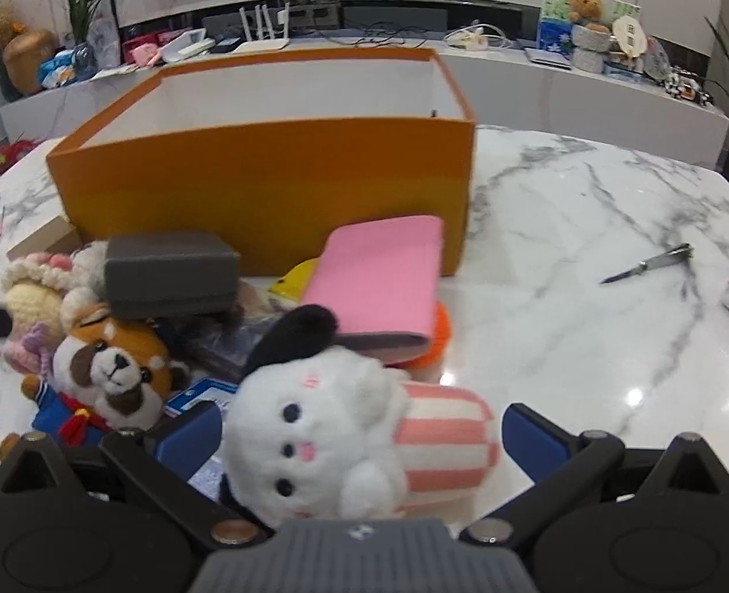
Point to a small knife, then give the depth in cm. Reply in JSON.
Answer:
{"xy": [646, 264], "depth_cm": 31.1}

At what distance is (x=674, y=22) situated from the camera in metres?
1.12

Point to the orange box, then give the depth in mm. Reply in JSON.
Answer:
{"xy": [266, 184], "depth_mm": 262}

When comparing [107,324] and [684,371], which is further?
[684,371]

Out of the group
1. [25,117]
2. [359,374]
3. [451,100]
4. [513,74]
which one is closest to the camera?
[359,374]

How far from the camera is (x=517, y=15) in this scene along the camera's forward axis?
1.35m

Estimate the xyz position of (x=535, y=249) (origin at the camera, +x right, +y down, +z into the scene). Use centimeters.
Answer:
(13.8, -3.8, 33.4)

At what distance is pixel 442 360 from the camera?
257 millimetres

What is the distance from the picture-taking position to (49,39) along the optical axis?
149.9 cm

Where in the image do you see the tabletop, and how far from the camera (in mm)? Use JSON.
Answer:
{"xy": [603, 376], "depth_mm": 242}

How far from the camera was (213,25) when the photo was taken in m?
1.51

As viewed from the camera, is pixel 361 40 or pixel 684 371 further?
pixel 361 40

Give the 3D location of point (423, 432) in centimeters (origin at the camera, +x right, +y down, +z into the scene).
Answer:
(2.1, 4.9, 15.3)

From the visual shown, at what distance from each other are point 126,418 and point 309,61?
0.36 m

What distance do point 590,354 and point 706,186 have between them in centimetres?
41.2

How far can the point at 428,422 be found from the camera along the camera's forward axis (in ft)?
0.51

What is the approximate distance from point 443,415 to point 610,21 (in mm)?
1712

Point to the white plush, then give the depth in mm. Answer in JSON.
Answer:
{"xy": [324, 440], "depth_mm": 142}

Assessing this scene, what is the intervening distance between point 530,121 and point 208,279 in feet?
4.77

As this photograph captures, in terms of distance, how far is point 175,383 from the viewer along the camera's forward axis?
0.23 meters

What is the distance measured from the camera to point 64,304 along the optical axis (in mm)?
219
